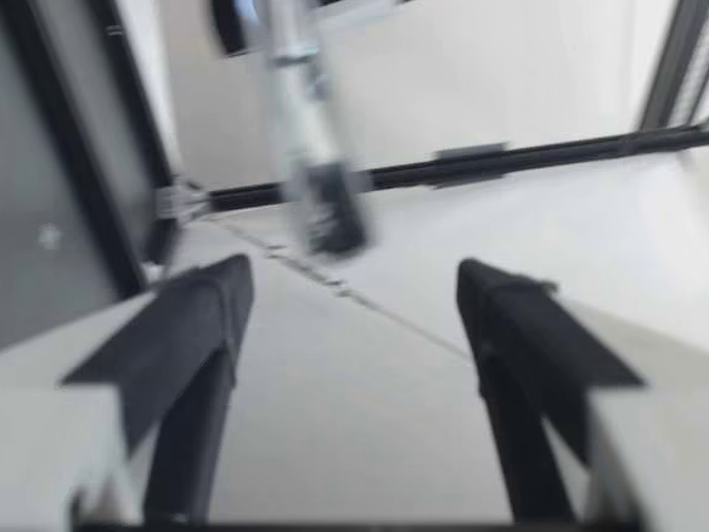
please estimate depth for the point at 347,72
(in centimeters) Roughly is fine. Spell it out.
ninety-four centimetres
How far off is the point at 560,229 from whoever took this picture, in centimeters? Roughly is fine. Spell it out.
eighty-seven centimetres
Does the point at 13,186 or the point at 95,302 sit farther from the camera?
the point at 95,302
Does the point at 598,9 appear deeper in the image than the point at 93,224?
yes
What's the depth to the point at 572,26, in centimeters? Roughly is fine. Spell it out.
ninety-one centimetres
